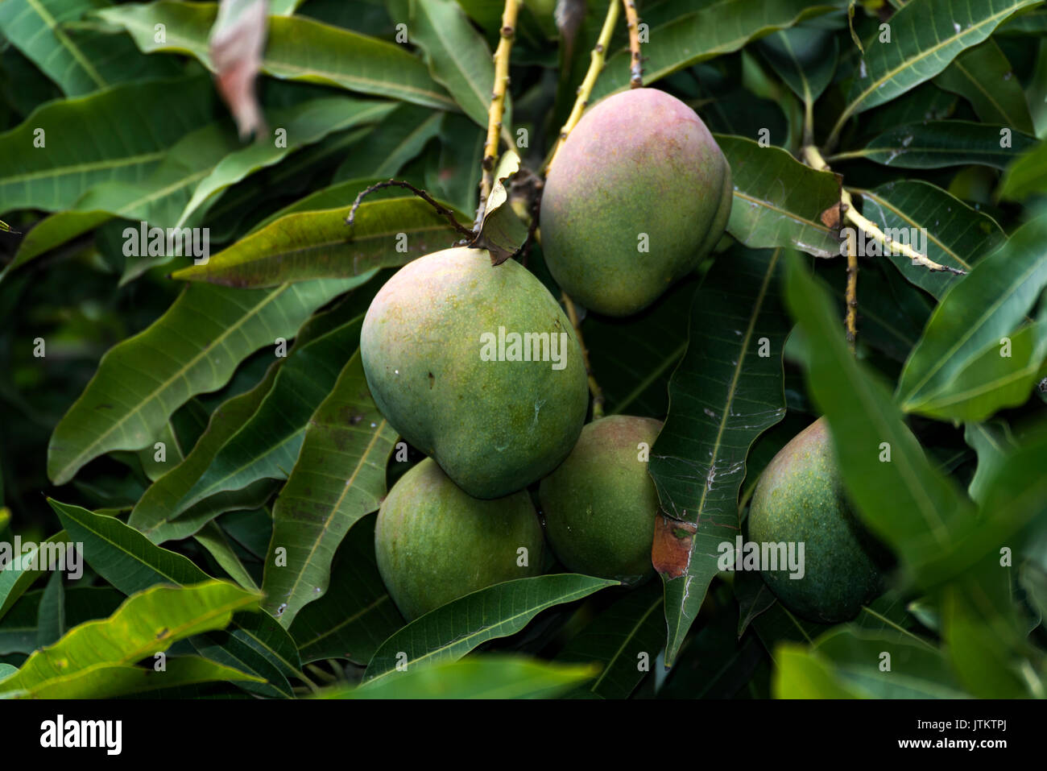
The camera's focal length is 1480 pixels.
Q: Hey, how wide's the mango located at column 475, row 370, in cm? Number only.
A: 9.6
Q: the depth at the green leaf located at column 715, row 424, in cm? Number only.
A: 63.6
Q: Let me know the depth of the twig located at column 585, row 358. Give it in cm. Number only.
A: 64.7
